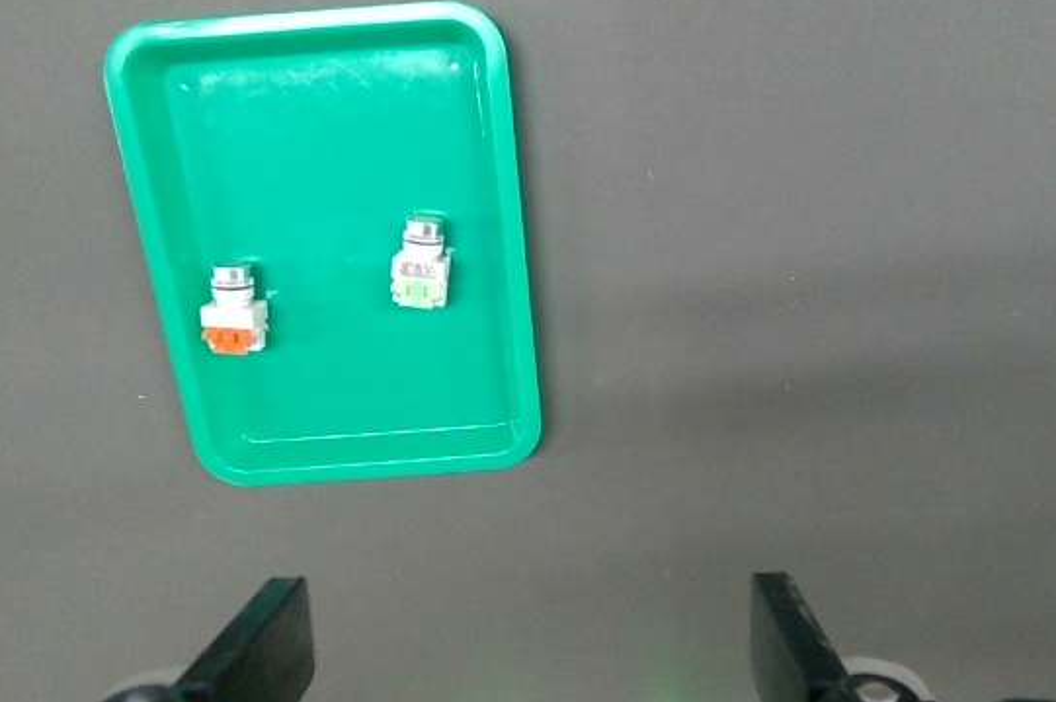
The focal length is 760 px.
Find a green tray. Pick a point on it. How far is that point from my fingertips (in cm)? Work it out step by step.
Where the fingertips would meet: at (534, 625), depth ≈ 16.4 cm
Green tray: at (284, 137), depth ≈ 53.1 cm
Ahead = object depth - fingertip depth = 53.1 - 16.4 = 36.7 cm
Right of the fingertips ≈ -20.0 cm
Down from the fingertips ≈ -20.5 cm
Straight-line distance = √(ahead² + right² + down²) = √(36.7² + (-20.0)² + (-20.5)²) = 46.6 cm
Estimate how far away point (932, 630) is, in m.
0.664
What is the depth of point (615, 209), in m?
0.551
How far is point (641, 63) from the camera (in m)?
0.521
